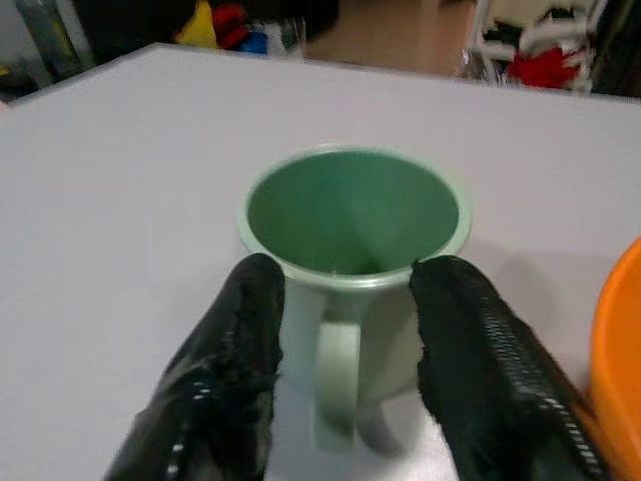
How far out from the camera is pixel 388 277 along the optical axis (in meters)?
0.12

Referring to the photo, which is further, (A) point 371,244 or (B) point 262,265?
(A) point 371,244

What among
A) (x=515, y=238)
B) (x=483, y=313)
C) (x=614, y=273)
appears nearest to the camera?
(x=483, y=313)

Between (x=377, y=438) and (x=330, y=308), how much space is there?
0.185 feet

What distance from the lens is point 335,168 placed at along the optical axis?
18.6 centimetres

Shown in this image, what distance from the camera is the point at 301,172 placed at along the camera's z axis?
0.591 ft

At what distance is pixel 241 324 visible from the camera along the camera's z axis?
0.07 metres

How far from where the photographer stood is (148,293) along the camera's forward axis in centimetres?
20.7

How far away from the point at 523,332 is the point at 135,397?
0.519ft

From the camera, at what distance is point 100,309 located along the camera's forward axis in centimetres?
20.2

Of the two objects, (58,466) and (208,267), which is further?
(208,267)

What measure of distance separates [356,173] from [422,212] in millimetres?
35

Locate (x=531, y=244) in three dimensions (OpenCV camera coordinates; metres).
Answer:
(0.120, 0.004, 0.230)

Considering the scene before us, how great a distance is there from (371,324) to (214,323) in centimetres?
6.9

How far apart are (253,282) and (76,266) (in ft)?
0.62

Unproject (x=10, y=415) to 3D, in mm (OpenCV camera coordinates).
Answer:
(-128, 72, 163)

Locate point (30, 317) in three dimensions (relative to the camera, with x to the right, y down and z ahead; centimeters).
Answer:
(-14.8, 4.0, 20.1)

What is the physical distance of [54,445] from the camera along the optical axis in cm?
15.4

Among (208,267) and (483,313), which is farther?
(208,267)

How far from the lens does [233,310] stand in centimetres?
7.3

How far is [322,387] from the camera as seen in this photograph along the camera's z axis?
0.395 ft

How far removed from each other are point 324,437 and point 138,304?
0.416 ft

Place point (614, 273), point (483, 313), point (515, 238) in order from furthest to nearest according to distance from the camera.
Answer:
1. point (515, 238)
2. point (614, 273)
3. point (483, 313)
